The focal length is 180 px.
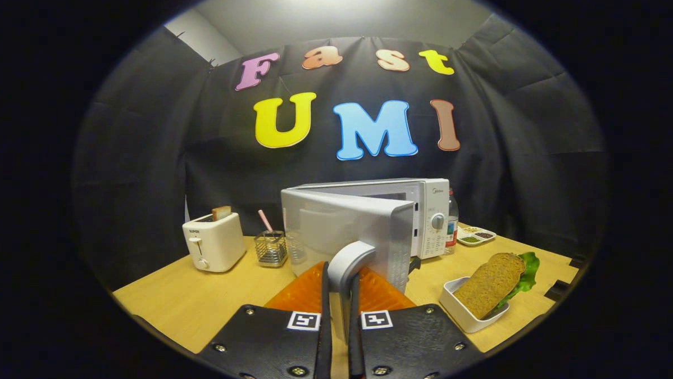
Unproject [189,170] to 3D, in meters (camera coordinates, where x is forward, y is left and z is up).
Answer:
(0.757, 0.799, 0.123)

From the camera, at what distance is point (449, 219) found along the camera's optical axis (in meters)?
0.430

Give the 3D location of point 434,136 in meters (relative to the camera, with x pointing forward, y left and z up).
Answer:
(0.722, -0.443, 0.276)

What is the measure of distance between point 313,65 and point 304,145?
548 millimetres

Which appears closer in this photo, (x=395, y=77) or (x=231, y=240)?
(x=231, y=240)

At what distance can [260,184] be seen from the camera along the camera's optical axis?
30.72 inches

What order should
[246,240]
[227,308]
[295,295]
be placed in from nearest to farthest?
[295,295] < [227,308] < [246,240]

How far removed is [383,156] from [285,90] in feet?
2.010

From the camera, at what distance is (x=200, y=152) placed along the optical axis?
2.504 feet

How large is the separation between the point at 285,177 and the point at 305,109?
361mm

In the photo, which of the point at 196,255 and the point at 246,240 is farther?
the point at 246,240

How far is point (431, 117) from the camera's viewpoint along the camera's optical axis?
717 mm

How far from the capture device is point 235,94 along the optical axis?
775 millimetres

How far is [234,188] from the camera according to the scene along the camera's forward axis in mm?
783

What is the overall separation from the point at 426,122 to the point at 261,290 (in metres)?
0.931

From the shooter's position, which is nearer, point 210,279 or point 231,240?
point 210,279

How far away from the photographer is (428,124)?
0.719 meters

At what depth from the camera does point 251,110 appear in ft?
2.516

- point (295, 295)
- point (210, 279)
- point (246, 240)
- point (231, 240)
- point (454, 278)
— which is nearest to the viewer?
point (295, 295)

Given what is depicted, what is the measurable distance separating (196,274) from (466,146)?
1224 mm

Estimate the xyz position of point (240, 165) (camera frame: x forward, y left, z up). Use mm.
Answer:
(774, 448, 129)

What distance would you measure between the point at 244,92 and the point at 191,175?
1.908 feet

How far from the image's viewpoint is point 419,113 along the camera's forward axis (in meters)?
0.719
